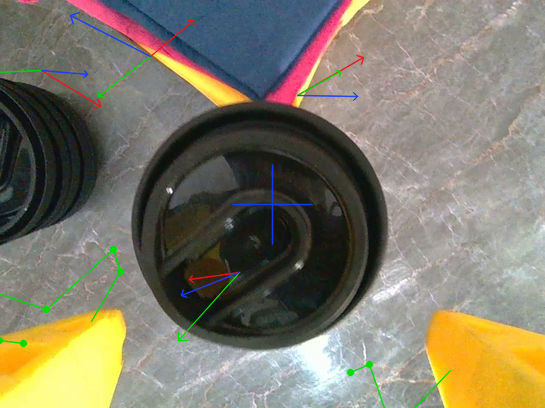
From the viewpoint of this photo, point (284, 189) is 10 cm away.
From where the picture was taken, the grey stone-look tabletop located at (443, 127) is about 21 cm away.
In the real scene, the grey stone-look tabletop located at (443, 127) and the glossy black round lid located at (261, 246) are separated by 16 cm, point to point.
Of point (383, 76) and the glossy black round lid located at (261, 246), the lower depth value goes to the glossy black round lid located at (261, 246).
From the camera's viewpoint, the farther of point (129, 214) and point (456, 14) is point (129, 214).
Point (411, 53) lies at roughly 20 cm from the camera.
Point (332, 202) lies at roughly 10 cm from the camera.
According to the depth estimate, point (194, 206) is 10 cm from the camera.
